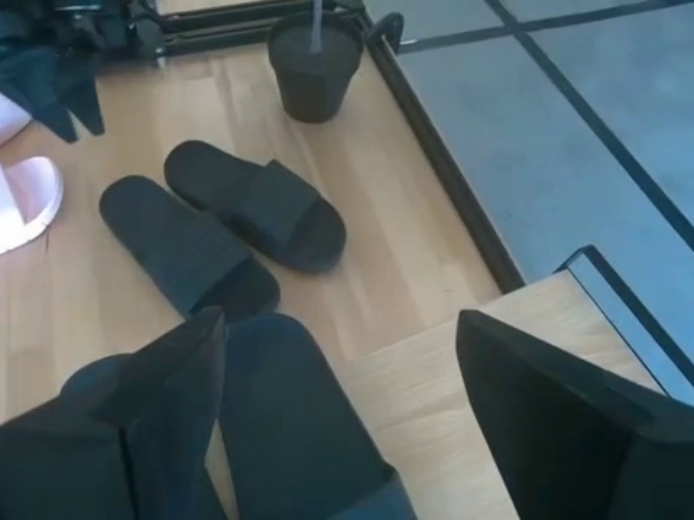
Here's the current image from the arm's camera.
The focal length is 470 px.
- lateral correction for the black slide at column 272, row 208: left
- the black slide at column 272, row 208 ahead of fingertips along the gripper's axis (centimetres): 40
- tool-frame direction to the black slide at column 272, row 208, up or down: down
